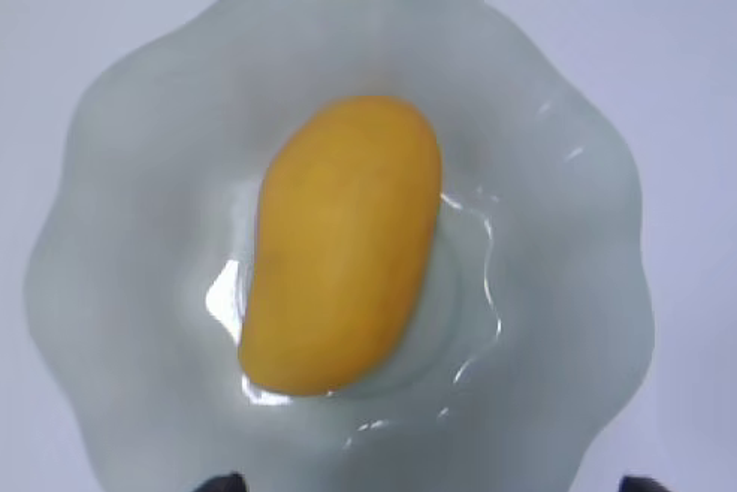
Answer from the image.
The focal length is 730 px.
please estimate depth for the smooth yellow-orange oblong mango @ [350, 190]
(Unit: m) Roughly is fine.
0.25 m
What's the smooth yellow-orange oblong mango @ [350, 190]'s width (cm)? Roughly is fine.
6 cm
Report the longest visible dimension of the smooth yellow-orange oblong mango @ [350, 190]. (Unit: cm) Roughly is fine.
11 cm
